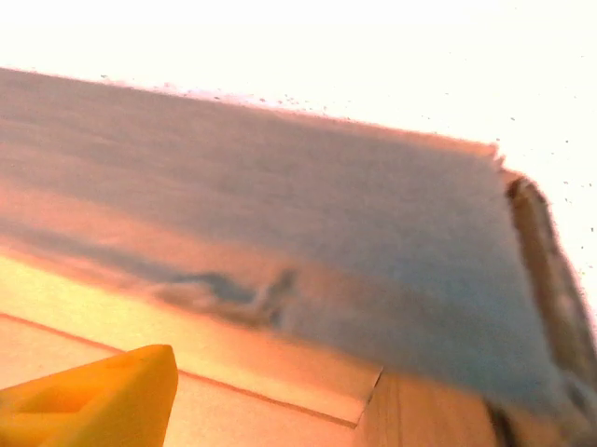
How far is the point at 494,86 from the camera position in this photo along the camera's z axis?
1.033 feet

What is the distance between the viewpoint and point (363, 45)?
338 mm

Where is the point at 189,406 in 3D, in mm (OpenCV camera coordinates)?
(-65, 105, 213)

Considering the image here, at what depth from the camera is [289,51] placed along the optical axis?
0.336 meters

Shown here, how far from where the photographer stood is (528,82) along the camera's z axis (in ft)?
1.036

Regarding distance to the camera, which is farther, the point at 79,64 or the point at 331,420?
the point at 79,64

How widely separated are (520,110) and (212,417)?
32.9 cm

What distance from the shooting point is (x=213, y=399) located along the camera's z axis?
0.704 ft

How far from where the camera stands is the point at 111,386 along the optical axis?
69 millimetres

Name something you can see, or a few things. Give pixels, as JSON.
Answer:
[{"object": "raised wall", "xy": [308, 243]}]

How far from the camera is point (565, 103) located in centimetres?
30.6

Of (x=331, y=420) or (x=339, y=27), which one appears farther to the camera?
(x=339, y=27)

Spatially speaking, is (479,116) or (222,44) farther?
(222,44)

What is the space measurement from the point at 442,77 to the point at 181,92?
0.230 m

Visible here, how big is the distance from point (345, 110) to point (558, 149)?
0.564ft

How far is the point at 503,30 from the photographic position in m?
0.342

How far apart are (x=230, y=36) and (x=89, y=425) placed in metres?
0.360

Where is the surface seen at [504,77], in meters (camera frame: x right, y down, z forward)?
(0.180, -0.132, 0.318)
